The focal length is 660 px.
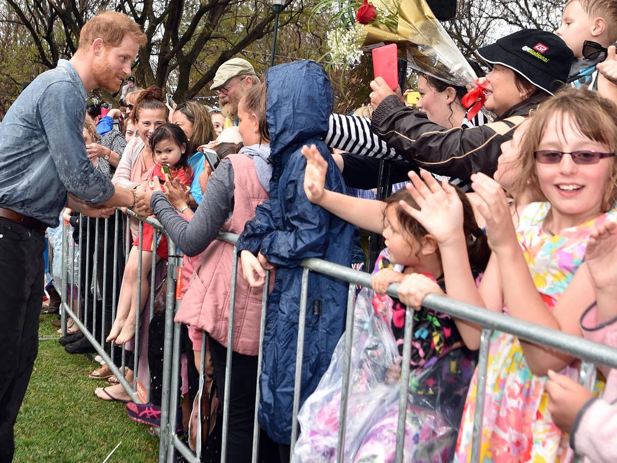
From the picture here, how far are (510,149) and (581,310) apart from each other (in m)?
0.76

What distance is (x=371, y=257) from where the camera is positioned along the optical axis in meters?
3.04

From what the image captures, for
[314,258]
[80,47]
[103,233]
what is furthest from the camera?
[103,233]

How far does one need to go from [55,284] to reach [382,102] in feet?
17.2

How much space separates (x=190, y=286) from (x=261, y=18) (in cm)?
1896

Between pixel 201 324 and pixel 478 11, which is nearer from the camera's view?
pixel 201 324

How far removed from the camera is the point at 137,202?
3.82 m

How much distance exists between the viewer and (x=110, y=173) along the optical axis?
5980 mm

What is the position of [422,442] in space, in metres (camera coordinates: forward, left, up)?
(1.99, -0.34, -0.64)

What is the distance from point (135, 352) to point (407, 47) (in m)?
2.60

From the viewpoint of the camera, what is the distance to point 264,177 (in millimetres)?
2906

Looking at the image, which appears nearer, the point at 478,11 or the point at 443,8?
the point at 443,8

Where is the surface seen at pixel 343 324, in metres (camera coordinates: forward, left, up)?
(2.50, -0.13, -0.35)

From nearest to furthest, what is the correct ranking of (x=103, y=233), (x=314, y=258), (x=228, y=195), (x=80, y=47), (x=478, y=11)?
(x=314, y=258), (x=228, y=195), (x=80, y=47), (x=103, y=233), (x=478, y=11)

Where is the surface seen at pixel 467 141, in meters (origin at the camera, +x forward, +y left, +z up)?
(2.48, -0.60, 0.34)

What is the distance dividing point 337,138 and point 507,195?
734mm

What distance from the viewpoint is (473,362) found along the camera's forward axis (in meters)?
2.04

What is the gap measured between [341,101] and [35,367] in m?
3.32

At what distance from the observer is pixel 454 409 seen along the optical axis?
1.99m

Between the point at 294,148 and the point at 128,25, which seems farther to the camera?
the point at 128,25

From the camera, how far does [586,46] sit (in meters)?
3.10

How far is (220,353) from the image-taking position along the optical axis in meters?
3.11

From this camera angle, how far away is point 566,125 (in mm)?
1896
